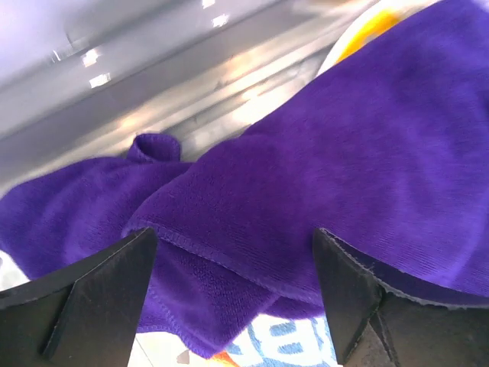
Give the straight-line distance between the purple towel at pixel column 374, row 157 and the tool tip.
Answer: The purple towel at pixel column 374, row 157 is 9.4 centimetres away.
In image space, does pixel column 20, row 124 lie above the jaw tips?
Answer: Yes.
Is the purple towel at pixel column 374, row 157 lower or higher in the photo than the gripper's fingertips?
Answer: The purple towel at pixel column 374, row 157 is higher in the photo.
